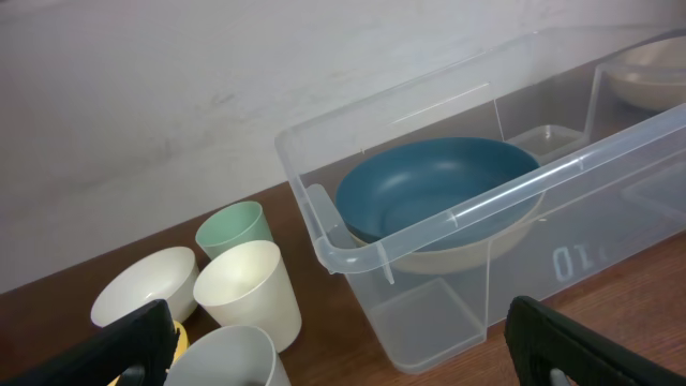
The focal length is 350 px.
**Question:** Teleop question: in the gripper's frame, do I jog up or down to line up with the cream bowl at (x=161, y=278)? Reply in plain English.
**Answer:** In the gripper frame, the vertical direction toward the cream bowl at (x=161, y=278) is down.

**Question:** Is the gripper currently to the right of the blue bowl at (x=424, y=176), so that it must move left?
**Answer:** No.

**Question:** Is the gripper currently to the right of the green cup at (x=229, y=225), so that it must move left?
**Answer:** Yes.

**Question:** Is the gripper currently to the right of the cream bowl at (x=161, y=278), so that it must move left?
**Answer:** Yes.

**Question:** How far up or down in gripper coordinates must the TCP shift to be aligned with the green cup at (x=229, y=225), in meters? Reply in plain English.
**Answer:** For the arm to point straight at the green cup at (x=229, y=225), its up/down shift in the gripper's frame is 0.137 meters down.

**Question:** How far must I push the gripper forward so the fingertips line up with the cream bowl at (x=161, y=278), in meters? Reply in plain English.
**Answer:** Ignoring sideways offset, the cream bowl at (x=161, y=278) is ahead of the fingertips along the approach axis by 0.277 meters.

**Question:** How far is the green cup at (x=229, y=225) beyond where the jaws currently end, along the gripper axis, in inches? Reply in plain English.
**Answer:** Projected onto the approach axis, the distance from the fingertips to the green cup at (x=229, y=225) comes to 10.7 inches.

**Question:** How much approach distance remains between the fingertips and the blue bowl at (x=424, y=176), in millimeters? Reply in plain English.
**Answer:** The forward offset of the blue bowl at (x=424, y=176) from the gripper's fingertips along the approach axis is 324 millimeters.

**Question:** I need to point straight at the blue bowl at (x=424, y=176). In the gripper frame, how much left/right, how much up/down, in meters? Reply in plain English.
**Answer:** In the tool frame, pointing the fingers straight at the blue bowl at (x=424, y=176) calls for a shift of 0.099 meters right and 0.097 meters down.

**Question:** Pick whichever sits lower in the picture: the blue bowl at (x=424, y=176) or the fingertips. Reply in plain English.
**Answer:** In the picture, the fingertips appear lower than the blue bowl at (x=424, y=176).

